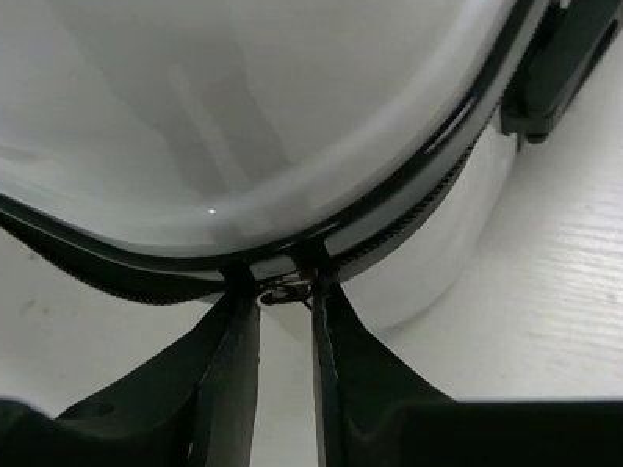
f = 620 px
What's the distance from my viewpoint to the spot at <529, 276>?
Roughly 238 mm

Which one is less deep in the scene, the spot at <185, 383> or the spot at <115, 311>?
The spot at <185, 383>

Between the spot at <609, 168> and the spot at <115, 311>, how far is it?
Roughly 224 mm

I'm wondering how far the spot at <529, 276> is from the spot at <373, 359>.
Roughly 163 mm

So is the spot at <373, 359> further from the camera than 60 mm, would you say? Return a boolean.
True

